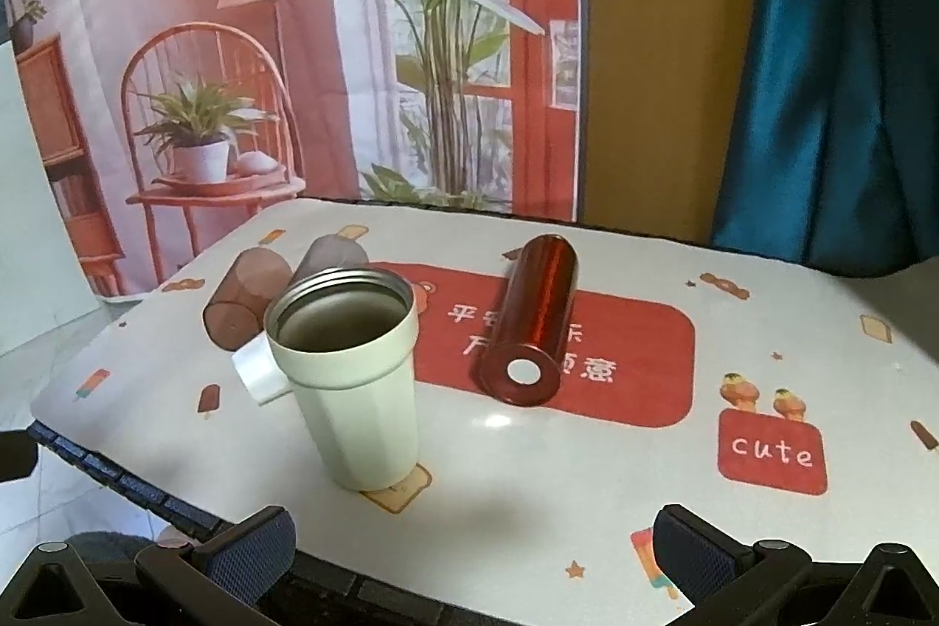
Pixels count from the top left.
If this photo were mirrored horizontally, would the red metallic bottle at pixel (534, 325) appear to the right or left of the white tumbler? left
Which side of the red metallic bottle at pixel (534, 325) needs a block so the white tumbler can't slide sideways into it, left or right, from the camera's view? left
